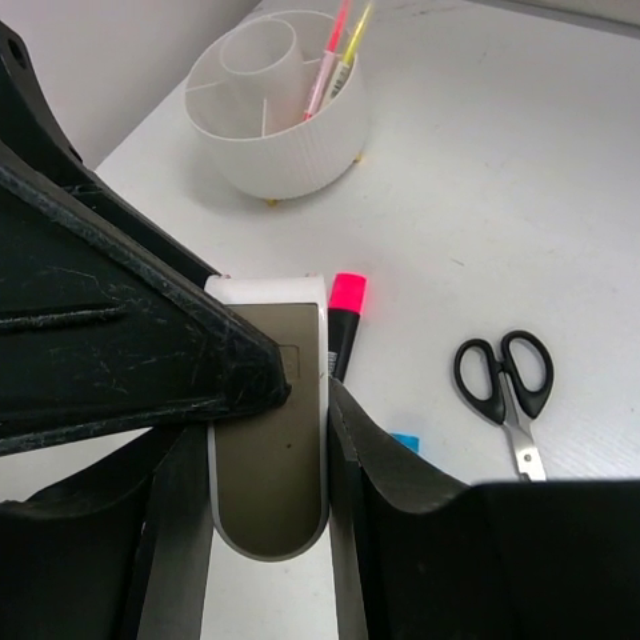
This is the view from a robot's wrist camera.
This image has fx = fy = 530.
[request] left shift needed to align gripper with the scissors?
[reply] No
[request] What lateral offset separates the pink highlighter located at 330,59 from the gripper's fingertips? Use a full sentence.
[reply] Taken left-right from the claw, the pink highlighter located at 330,59 is located 3.6 cm to the right.
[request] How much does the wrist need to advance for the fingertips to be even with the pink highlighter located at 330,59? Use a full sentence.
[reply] Only counting the approach direction, the pink highlighter located at 330,59 is forward of the fingertip plane by 33.3 cm.
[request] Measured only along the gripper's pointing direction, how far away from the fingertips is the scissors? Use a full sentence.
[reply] Depth-wise, along the approach, the scissors lies in front of the fingers by 9.8 cm.
